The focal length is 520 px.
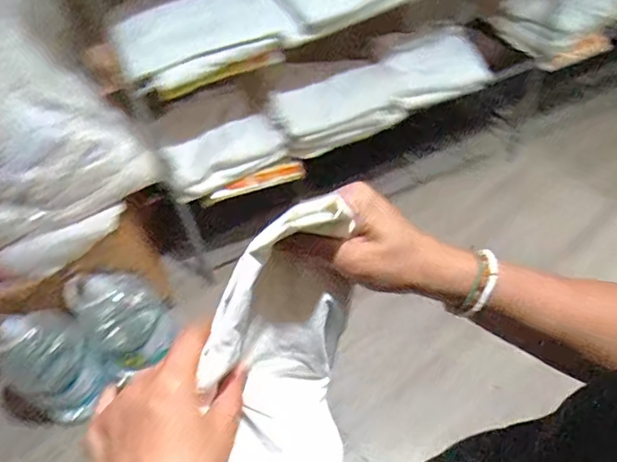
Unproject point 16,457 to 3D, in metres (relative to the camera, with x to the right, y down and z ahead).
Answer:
(-0.882, 0.687, 1.581)

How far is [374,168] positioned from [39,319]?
132.0cm

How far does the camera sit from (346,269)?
0.348 metres

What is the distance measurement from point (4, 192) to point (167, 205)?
0.388 meters

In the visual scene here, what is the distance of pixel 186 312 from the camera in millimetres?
1664

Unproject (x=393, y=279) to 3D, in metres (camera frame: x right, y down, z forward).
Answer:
(0.059, 0.034, 0.357)

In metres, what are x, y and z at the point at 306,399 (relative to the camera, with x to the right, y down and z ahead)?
(-0.002, 0.134, 0.411)

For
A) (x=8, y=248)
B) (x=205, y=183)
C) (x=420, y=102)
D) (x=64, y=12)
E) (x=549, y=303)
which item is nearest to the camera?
(x=549, y=303)

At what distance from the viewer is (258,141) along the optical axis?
1417 millimetres

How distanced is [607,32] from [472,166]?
2.199 ft

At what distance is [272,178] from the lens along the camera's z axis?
144.0cm

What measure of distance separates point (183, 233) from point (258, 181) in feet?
0.886

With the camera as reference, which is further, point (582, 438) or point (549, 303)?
point (549, 303)

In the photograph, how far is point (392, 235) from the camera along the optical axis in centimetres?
35.4

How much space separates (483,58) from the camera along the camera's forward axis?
169.3 cm

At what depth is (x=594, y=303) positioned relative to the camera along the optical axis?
380 mm

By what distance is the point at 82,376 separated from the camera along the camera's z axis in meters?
1.327

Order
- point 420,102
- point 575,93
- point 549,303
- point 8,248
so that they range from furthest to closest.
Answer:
point 575,93 > point 420,102 > point 8,248 > point 549,303

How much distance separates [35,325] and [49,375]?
5.41 inches

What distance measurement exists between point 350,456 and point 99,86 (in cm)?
108.8

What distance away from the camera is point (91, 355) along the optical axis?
133.0 cm

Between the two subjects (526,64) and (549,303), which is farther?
(526,64)

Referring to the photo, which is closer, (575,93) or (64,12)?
(64,12)
